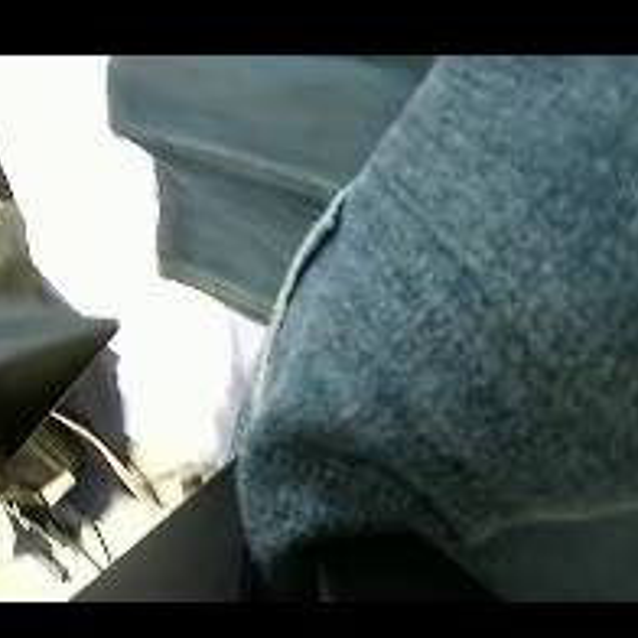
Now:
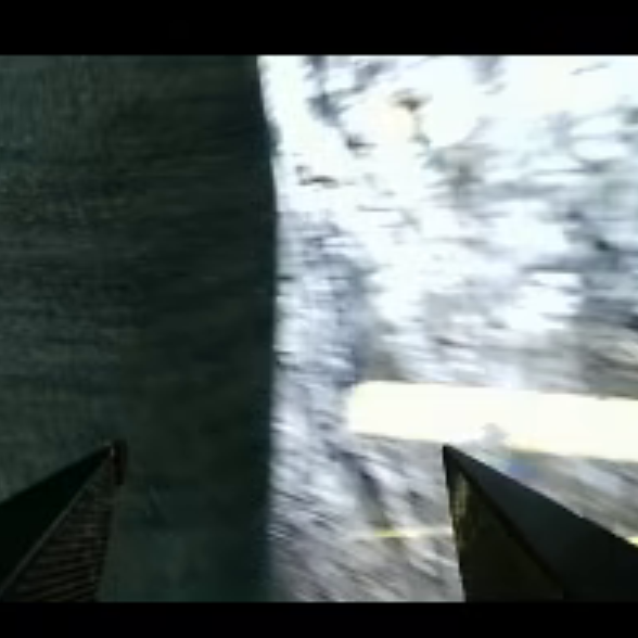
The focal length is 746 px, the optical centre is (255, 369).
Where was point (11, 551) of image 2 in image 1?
on the gripper
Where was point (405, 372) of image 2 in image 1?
out of view
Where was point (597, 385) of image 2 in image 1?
out of view
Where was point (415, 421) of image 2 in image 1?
out of view
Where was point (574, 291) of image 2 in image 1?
out of view
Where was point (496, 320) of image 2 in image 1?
out of view
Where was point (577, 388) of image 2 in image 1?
out of view
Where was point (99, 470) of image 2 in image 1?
on the gripper
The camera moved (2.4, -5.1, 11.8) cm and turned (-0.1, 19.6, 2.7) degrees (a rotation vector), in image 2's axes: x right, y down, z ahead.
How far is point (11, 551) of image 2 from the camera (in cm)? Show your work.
Same point in image 1: it moves with the camera, so can't triangulate
Depth by eye: about 12.0 cm
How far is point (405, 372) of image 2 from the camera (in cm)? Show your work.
Same point in image 1: out of view, so can't triangulate
Depth by eye: about 20.7 cm
